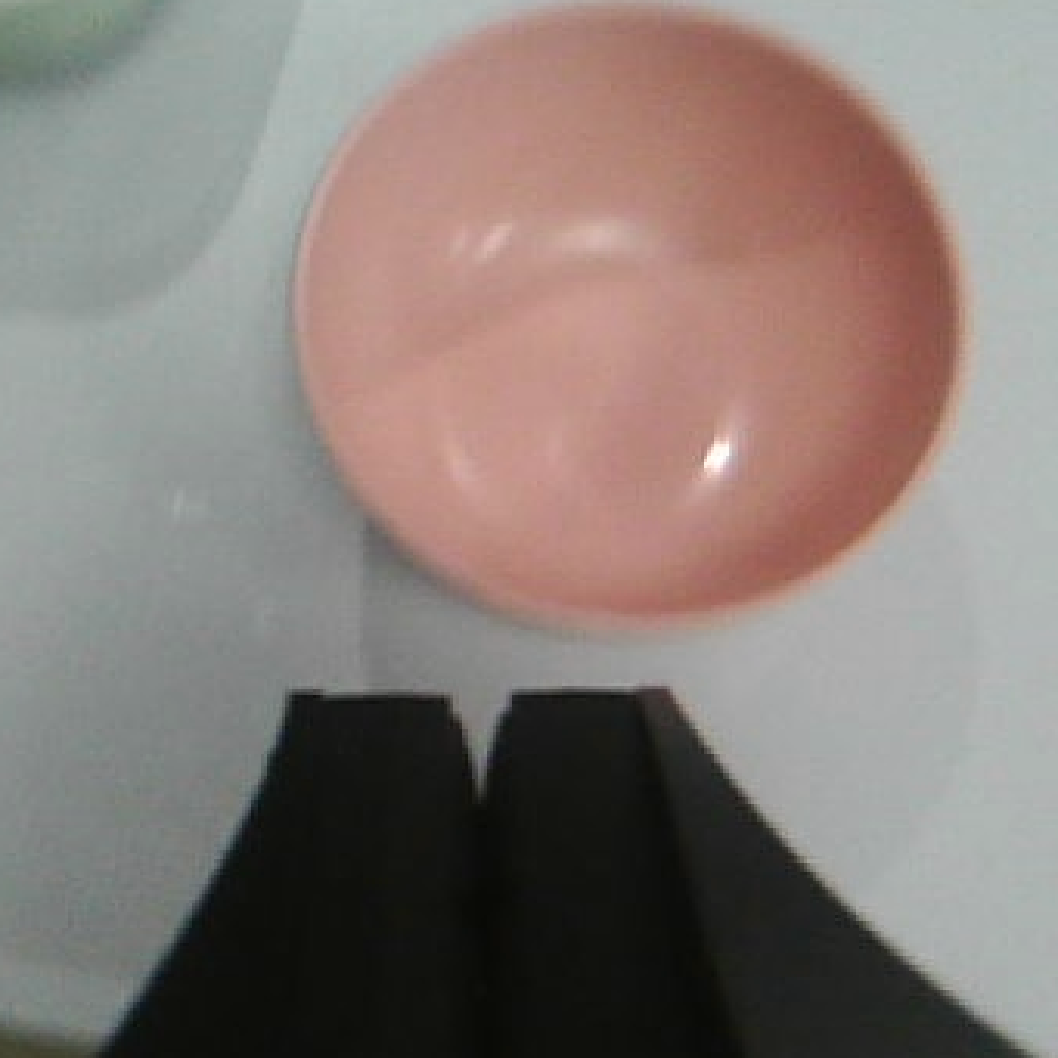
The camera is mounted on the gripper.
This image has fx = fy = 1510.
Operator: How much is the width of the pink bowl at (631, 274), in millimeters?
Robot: approx. 137 millimeters
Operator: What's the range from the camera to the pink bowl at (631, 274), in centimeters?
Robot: approx. 35.7 centimeters
